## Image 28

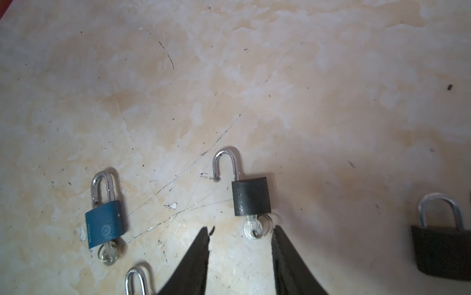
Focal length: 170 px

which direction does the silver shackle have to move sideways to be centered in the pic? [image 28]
Right.
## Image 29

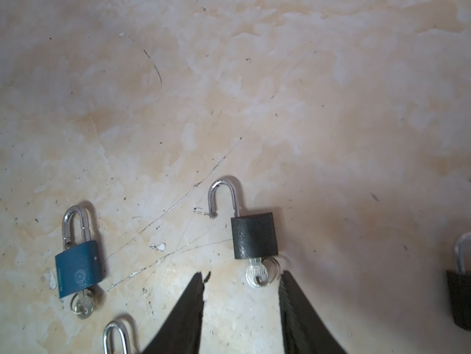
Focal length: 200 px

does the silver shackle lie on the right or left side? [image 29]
Left.
